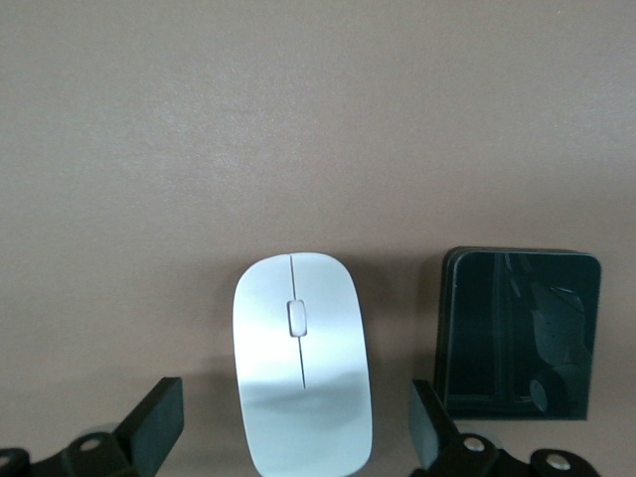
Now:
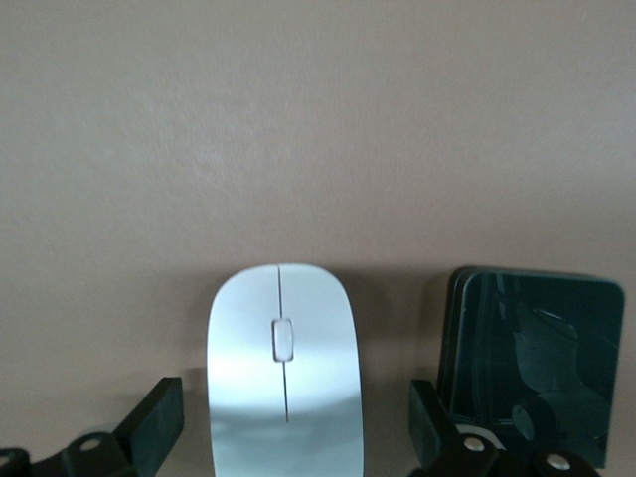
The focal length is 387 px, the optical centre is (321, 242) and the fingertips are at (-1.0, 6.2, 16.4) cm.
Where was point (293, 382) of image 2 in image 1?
[308, 355]
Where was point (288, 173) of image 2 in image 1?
[295, 172]
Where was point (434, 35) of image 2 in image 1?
[420, 38]
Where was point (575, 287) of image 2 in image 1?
[556, 261]
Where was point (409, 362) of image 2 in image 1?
[410, 336]
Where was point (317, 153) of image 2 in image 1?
[319, 153]
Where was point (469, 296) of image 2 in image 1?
[460, 273]
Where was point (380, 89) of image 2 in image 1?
[373, 92]
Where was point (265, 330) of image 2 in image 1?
[282, 310]
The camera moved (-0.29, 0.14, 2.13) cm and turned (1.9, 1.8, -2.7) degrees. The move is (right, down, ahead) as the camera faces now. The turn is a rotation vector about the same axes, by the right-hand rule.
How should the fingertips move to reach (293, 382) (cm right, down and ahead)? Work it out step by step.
Match in image 1: (308, 355)
Lens distortion: small
Corrected for the turn = (308, 355) rotated by (-1.9, -1.8, 2.7) degrees = (290, 368)
Parallax in y = 368 - 382 = -14 px
Pixels from centre = 368 - 242 = 126 px
Depth = (focal length * move down - pixels from centre * move ahead) / parallax = (387 * 0.14 - 126 * 2.13) / (-14) = (54.18 - 268.38) / (-14) = -214.2 / (-14) = 15.3 cm
Right of the camera = (x - centre x) * depth / focal length = (293 - 321) * 15.3 / 387 = -1.1 cm
Down from the camera = (y - centre y) * depth / focal length = (382 - 242) * 15.3 / 387 = 5.5 cm
Offset = (right, down, depth) - fingertips = (-1.1, 5.5, 15.3) - (-1.0, 6.2, 16.4) = (-0.1, -0.7, -1.1) cm
Between the fingers? yes
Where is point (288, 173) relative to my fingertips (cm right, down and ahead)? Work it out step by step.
Match in image 1: (295, 172)
Lens distortion: small
Corrected for the turn = (295, 172) rotated by (-1.9, -1.8, 2.7) degrees = (286, 184)
Parallax in y = 184 - 173 = 11 px
Pixels from centre = 184 - 242 = -58 px
Depth = (focal length * move down - pixels from centre * move ahead) / parallax = (387 * 0.14 - (-58) * 2.13) / 11 = (54.18 - (-123.54)) / 11 = 177.72 / 11 = 16.2 cm
Right of the camera = (x - centre x) * depth / focal length = (288 - 321) * 16.2 / 387 = -1.4 cm
Down from the camera = (y - centre y) * depth / focal length = (173 - 242) * 16.2 / 387 = -2.9 cm
Offset = (right, down, depth) - fingertips = (-1.4, -2.9, 16.2) - (-1.0, 6.2, 16.4) = (-0.4, -9.1, -0.2) cm
Between the fingers? no
